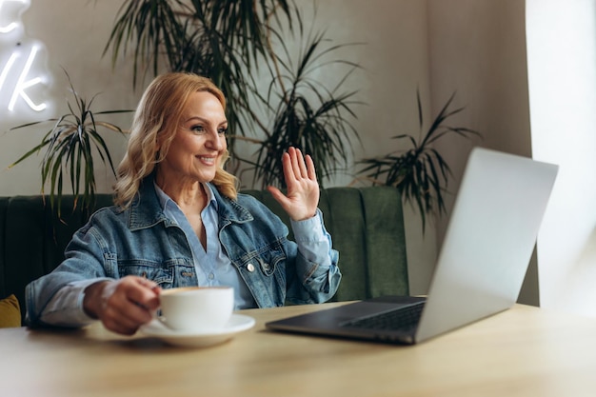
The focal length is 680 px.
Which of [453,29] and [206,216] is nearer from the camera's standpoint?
[206,216]

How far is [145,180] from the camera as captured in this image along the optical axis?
5.79 ft

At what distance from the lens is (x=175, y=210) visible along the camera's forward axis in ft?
5.58

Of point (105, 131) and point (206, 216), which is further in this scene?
point (105, 131)

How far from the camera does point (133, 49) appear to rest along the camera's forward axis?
2.96 meters

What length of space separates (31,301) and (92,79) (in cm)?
191

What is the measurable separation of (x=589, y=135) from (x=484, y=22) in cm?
68

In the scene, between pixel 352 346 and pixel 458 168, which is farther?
pixel 458 168

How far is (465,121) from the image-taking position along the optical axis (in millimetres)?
3086

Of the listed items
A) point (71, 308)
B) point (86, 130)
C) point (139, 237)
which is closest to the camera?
point (71, 308)

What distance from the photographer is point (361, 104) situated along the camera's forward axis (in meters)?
3.33

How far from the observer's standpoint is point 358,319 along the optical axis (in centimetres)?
101

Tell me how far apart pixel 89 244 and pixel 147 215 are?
0.19 meters

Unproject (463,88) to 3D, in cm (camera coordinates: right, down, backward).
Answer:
(76, -51, -311)

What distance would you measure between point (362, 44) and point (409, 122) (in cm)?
46

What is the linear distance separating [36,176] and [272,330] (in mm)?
2068

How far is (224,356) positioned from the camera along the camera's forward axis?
2.77 ft

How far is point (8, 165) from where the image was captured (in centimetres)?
274

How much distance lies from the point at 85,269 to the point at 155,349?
1.69 feet

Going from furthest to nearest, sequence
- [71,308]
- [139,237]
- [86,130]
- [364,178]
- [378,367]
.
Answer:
[364,178], [86,130], [139,237], [71,308], [378,367]

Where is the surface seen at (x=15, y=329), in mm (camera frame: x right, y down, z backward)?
(-482, 224, -1151)

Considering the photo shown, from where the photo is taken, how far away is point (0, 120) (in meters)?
2.74

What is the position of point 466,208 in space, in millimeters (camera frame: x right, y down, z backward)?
(194, 11, -775)
